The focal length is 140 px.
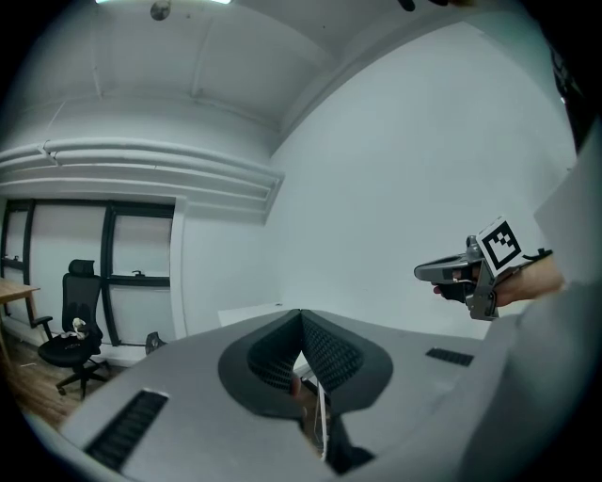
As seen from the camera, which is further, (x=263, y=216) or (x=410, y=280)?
(x=263, y=216)

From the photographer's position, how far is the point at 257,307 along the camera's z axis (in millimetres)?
1129

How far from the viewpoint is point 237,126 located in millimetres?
1540

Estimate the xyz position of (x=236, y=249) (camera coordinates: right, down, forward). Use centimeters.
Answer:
(-75.8, 10.8, 158.1)

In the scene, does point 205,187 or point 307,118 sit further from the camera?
point 205,187

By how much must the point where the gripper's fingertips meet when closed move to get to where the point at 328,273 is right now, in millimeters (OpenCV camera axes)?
(169, 157, 783)

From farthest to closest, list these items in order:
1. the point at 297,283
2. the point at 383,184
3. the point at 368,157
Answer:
the point at 297,283 → the point at 368,157 → the point at 383,184

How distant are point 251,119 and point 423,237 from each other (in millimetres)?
2480

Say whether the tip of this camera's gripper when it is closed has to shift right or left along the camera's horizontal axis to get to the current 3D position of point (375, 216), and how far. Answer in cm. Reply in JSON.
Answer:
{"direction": "right", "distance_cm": 36.6}

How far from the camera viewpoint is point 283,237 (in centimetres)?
138.7

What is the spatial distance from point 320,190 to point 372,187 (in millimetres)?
413

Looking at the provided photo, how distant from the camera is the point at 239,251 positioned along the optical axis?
5.241 feet

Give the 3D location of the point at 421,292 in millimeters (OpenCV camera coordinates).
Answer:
(496, 212, 464)

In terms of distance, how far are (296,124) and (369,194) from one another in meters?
1.576

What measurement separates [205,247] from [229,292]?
571 millimetres

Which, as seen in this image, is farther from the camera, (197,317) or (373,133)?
(197,317)

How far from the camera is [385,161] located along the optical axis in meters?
0.615

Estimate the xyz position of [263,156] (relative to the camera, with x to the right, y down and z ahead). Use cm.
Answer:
(-51.5, -116.0, 176.3)

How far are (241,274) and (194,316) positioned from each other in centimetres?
71.3

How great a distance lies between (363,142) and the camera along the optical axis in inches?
28.05

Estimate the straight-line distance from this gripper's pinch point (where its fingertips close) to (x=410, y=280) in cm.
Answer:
61.7

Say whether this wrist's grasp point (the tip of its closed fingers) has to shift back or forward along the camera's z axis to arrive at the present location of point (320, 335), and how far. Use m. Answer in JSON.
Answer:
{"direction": "back", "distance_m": 0.029}

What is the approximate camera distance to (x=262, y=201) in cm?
183.7

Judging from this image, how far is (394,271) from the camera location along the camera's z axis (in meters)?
0.571

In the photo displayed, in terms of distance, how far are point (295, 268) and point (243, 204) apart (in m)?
1.079

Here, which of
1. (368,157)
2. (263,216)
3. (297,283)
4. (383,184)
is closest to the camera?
(383,184)

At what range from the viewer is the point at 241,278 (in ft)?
5.178
